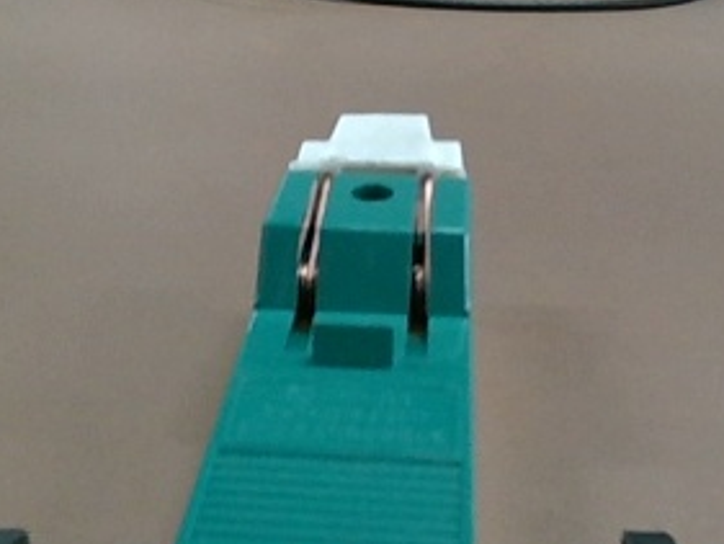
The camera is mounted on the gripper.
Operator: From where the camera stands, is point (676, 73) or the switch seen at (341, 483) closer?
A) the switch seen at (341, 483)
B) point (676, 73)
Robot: A) the switch seen at (341, 483)
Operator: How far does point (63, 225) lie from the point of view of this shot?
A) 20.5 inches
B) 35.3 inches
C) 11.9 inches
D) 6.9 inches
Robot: C) 11.9 inches
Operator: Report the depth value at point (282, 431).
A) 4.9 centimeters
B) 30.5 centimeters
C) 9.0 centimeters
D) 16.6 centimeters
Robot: D) 16.6 centimeters
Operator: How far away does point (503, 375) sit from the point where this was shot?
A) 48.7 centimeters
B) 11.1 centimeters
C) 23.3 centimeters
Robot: C) 23.3 centimeters
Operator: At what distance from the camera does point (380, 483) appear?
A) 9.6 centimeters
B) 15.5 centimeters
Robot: B) 15.5 centimeters
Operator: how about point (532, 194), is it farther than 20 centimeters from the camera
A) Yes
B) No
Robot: A) Yes
